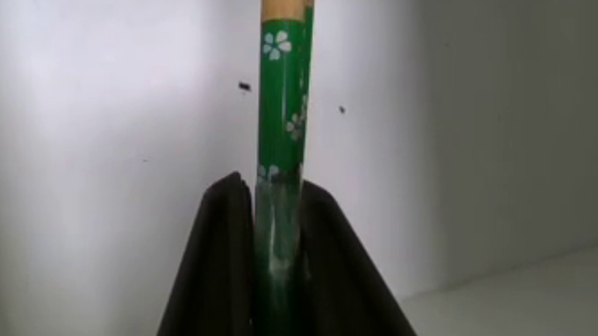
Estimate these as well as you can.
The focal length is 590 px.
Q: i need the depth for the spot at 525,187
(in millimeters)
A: Approx. 248 millimeters.
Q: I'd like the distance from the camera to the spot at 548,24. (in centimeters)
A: Approx. 23.9 centimeters.
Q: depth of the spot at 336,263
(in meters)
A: Approx. 0.101 meters.
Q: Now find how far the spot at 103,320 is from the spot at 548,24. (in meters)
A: Approx. 0.203 meters.
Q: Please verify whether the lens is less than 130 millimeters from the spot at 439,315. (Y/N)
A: N.
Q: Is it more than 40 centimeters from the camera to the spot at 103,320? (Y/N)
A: N.
